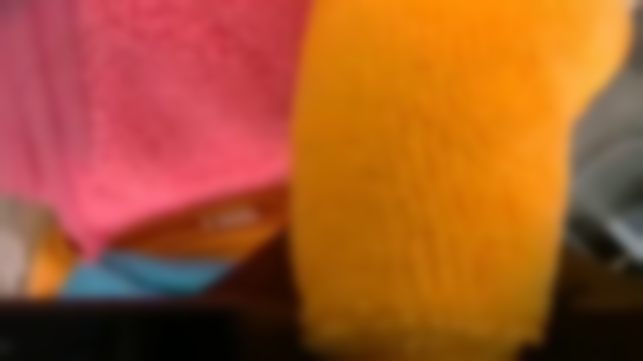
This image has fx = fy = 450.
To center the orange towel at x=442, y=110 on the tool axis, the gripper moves 1 mm to the right and 35 mm up.
